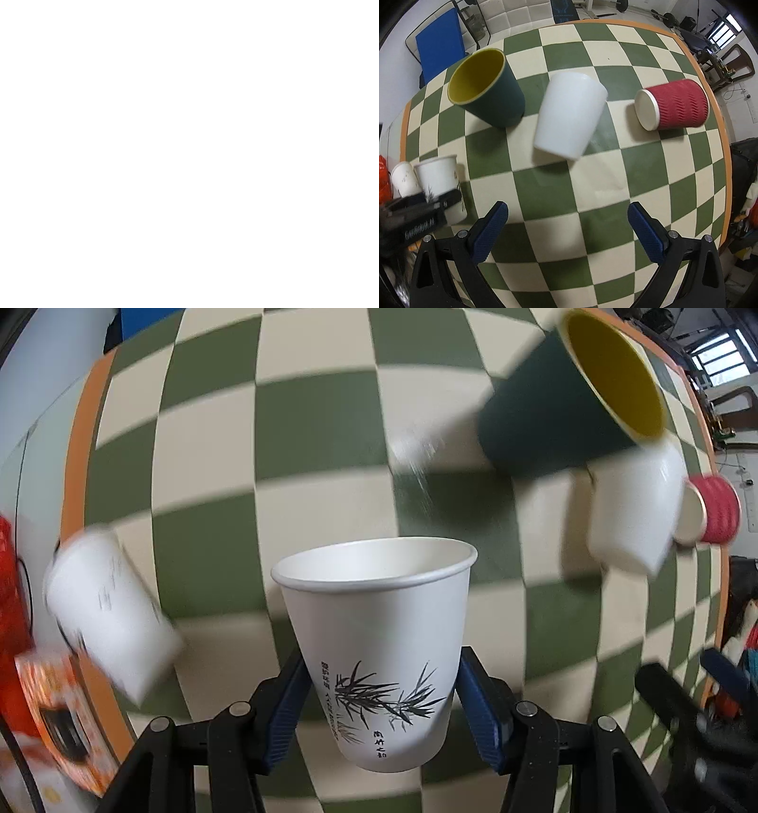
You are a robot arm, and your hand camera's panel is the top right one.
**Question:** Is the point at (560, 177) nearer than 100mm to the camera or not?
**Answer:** no

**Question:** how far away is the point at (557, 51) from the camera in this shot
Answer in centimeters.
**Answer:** Maybe 21.1cm.

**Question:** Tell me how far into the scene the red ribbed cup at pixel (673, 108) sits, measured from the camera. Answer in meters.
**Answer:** Maybe 0.149m.

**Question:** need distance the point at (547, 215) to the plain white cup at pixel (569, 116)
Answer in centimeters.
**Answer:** Straight line: 13.5cm.

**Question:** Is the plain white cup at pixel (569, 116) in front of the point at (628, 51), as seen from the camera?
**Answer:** yes

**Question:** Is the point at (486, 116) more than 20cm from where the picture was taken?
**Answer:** no

